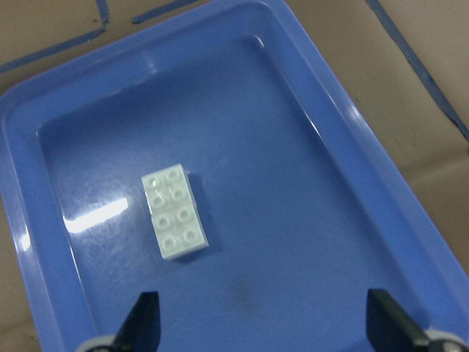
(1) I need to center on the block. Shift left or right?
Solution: left
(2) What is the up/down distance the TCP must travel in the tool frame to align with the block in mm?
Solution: 11 up
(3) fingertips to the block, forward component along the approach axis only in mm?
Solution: 87
